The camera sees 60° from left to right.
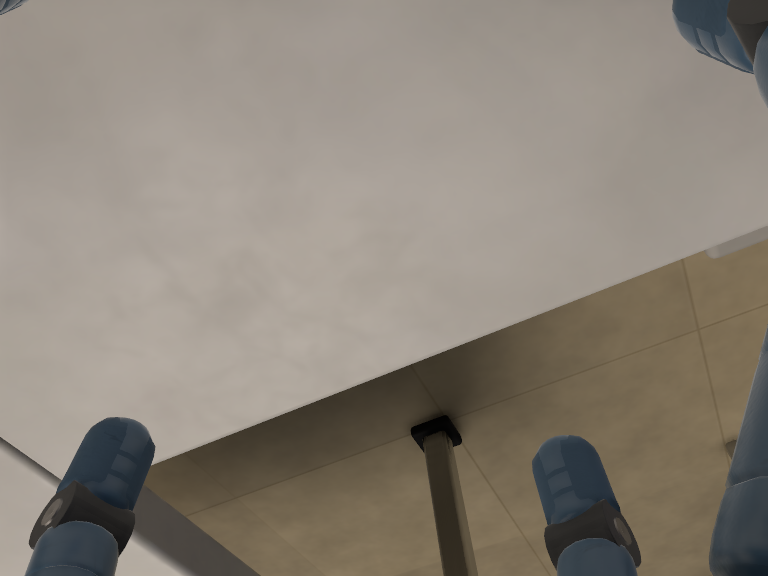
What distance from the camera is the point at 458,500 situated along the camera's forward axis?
1.434m

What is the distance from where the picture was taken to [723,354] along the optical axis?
1528 millimetres

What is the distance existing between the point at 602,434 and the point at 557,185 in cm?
148.8

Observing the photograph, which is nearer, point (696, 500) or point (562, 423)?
point (562, 423)

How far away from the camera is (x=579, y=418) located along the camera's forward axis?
1.634 metres

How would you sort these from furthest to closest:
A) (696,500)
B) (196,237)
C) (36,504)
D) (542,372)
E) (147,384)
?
(696,500) → (542,372) → (36,504) → (147,384) → (196,237)

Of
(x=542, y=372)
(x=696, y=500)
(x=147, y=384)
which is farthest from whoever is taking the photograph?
(x=696, y=500)

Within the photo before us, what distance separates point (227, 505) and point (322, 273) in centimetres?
155.3

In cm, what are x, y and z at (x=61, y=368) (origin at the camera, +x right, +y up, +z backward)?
(-18.7, -4.7, -38.6)

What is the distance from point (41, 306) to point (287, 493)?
58.15 inches

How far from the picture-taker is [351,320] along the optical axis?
380 millimetres

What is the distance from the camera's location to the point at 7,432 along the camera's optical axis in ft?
1.366

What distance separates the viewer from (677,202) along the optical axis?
34.6 centimetres

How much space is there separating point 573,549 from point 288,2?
8.86 inches

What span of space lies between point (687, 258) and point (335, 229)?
3.884 feet

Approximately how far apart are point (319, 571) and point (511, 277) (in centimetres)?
185.9

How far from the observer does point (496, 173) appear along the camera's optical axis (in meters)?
0.327

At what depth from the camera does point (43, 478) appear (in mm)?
449

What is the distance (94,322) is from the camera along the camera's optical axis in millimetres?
366

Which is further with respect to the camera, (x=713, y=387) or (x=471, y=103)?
(x=713, y=387)

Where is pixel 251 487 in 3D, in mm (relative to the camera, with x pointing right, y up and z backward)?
(-340, -512, -1706)

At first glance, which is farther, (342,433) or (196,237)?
(342,433)

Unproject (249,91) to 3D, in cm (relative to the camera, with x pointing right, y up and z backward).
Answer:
(-5.9, 8.6, -29.1)
